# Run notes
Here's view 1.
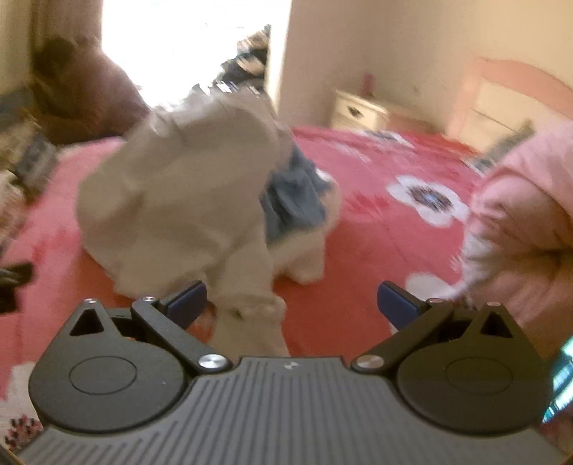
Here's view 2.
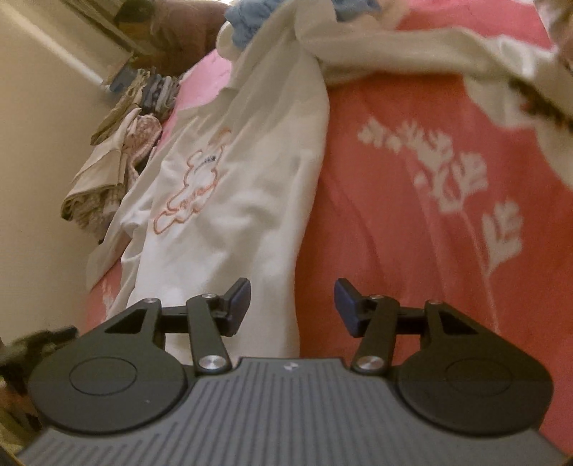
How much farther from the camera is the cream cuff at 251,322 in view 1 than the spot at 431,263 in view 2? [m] 0.100 metres.
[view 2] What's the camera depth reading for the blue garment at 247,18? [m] Around 0.323 metres.
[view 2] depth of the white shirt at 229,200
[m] Around 0.281 metres.
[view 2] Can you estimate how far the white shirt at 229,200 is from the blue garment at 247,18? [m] Around 0.326 metres.
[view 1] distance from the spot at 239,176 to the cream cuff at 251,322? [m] Around 0.156 metres.
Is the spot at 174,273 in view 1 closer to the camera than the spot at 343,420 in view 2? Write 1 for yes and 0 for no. 0
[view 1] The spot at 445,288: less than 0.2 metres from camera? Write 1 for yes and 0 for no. 0
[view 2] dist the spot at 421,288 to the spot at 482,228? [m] Around 0.062 metres.
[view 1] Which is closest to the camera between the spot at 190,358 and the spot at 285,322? The spot at 190,358.
